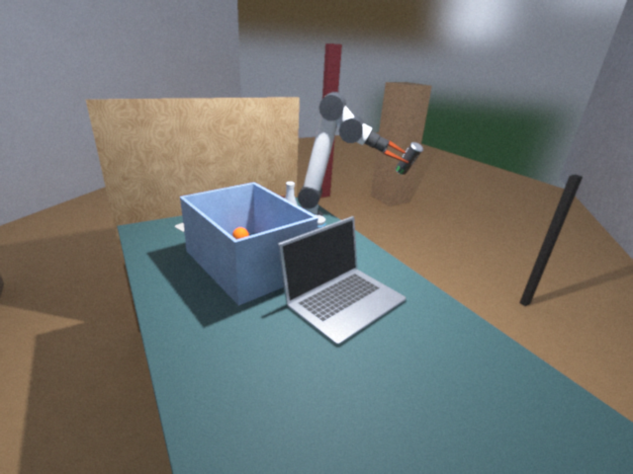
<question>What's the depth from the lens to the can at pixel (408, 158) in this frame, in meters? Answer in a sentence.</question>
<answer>By my estimate, the can at pixel (408, 158) is 1.44 meters from the camera.</answer>
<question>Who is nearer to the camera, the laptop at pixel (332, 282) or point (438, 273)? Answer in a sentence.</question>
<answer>When the laptop at pixel (332, 282) and point (438, 273) are compared by distance to the camera, the closer is the laptop at pixel (332, 282).</answer>
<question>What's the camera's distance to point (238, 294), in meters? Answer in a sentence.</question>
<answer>By my estimate, point (238, 294) is 1.08 meters from the camera.</answer>
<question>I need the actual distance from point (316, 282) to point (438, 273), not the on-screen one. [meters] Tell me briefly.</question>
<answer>Going straight from point (316, 282) to point (438, 273) covers 1.73 meters.</answer>
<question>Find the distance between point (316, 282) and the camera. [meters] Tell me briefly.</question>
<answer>The depth of point (316, 282) is 1.16 meters.</answer>
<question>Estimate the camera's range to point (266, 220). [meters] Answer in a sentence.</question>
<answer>Seen from the camera, point (266, 220) lies at a depth of 1.42 meters.</answer>
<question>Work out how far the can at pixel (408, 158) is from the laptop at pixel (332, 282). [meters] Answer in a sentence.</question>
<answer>The direct distance between the can at pixel (408, 158) and the laptop at pixel (332, 282) works out to 0.61 meters.</answer>
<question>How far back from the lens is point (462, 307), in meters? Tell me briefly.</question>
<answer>The range from the camera to point (462, 307) is 1.15 meters.</answer>
